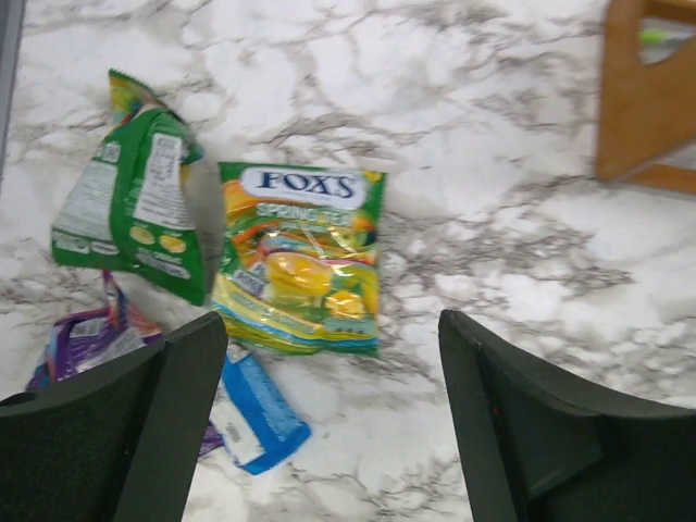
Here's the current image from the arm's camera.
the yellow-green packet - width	11.8 centimeters
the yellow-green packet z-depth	32.0 centimeters
